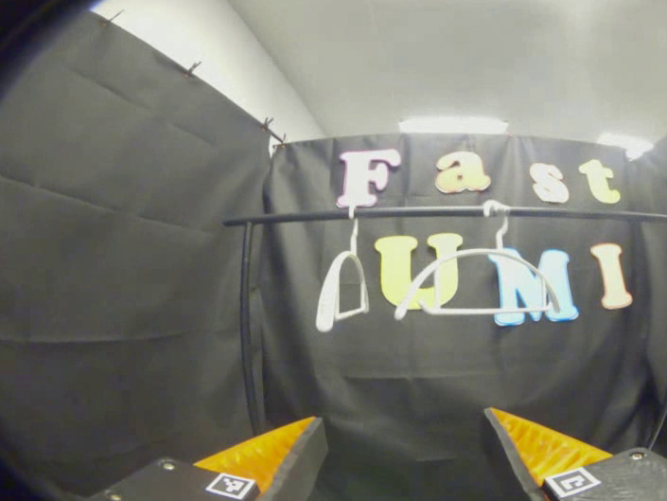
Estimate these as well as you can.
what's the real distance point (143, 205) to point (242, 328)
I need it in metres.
about 0.636 m

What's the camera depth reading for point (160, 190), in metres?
about 0.910 m

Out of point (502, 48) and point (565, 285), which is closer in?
point (565, 285)

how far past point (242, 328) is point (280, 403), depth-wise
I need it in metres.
about 0.484 m

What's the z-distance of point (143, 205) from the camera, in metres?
about 0.846 m

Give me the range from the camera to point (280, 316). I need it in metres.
about 1.168 m

